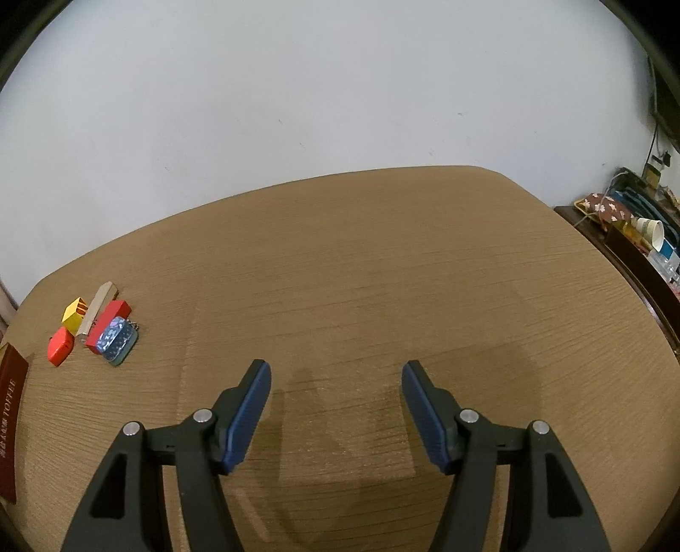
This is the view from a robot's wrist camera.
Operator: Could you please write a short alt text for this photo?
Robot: A gripper reaches over a brown wood-grain table with a few small colorful objects on its left side.
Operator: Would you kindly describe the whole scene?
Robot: A black gripper with blue pads is held over a mostly empty brown table in front of a pale wall. A small cluster of red, yellow, wood-toned and blue objects sits on the left, near a dark red box. On the right, a dark shelf holds a cup and assorted clutter.
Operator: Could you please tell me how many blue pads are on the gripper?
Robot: There are two blue pads on the gripper.
Operator: how far between the spot at pixel 182,301 and the brown wood-grain table at pixel 361,288
Use inches.
Robot: approx. 7.0 inches
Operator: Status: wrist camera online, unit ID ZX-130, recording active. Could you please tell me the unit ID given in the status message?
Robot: ZX-130
